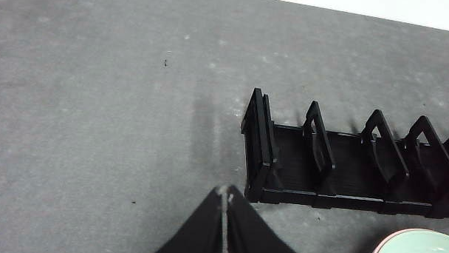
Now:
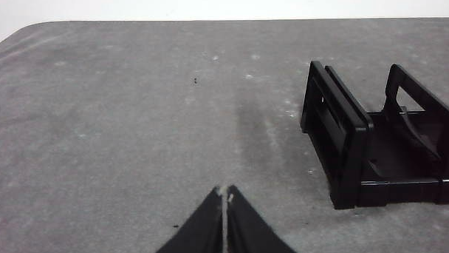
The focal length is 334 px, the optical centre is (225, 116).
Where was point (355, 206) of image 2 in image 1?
[258, 202]
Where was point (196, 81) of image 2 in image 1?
[165, 64]
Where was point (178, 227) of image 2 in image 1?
[135, 203]
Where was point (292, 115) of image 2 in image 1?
[236, 115]
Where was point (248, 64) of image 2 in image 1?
[214, 51]
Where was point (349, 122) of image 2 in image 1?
[261, 156]
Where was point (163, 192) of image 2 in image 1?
[127, 173]
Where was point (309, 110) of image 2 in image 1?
[247, 120]
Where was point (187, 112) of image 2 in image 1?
[154, 98]
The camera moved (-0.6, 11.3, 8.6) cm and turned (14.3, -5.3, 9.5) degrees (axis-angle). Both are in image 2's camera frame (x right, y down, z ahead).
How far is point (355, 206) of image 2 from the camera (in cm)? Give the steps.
Match in image 1: (258, 202)
Lens distortion: small
Corrected for the turn = (258, 202) rotated by (-14.3, 5.3, -9.5) degrees = (318, 291)
Disparity in y = 291 - 206 = 85 px
Pixels from centre = 291 - 116 = 175 px
Depth = (focal length · move down - pixels from centre · move ahead) / disparity = (334 · 11.3 - 175 · 8.6) / 85 = (3774.2 - 1505) / 85 = 2269.2 / 85 = 26.7 cm
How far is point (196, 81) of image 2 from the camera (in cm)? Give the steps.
Match in image 1: (165, 64)
Lens distortion: small
Corrected for the turn = (165, 64) rotated by (-14.3, 5.3, -9.5) degrees = (196, 156)
Disparity in y = 156 - 81 = 75 px
Pixels from centre = 156 - 116 = 40 px
Depth = (focal length · move down - pixels from centre · move ahead) / disparity = (334 · 11.3 - 40 · 8.6) / 75 = (3774.2 - 344) / 75 = 3430.2 / 75 = 45.7 cm
